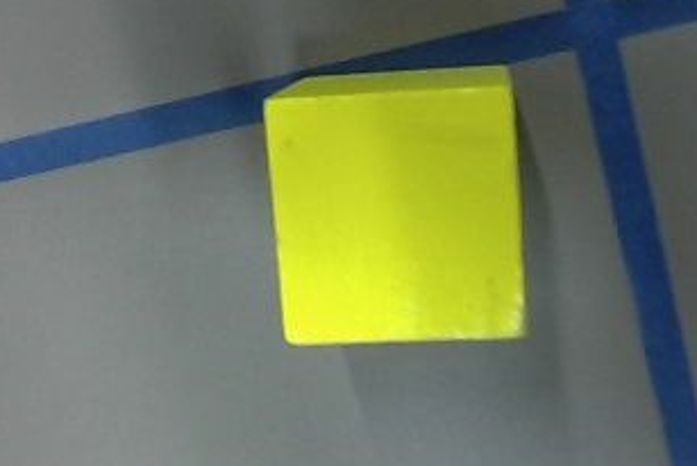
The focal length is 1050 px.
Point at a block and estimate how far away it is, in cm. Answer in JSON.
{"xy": [393, 164], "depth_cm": 20.9}
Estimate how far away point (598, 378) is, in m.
0.260
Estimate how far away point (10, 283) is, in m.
0.269
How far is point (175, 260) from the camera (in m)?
0.265
